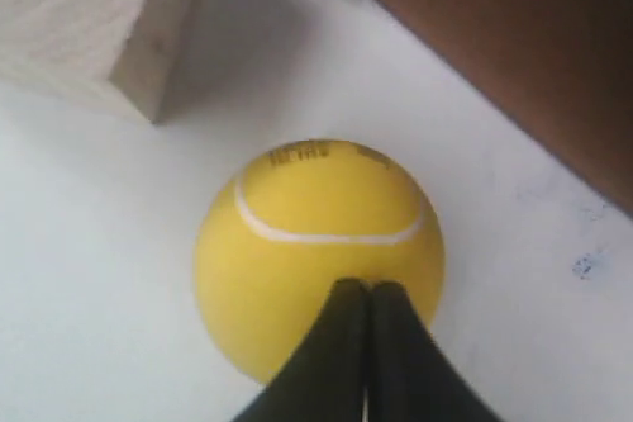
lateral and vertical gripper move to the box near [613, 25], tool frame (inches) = 2.9 to the right, 1.8 up
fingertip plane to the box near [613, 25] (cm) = 8.4
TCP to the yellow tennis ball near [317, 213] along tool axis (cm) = 1.0
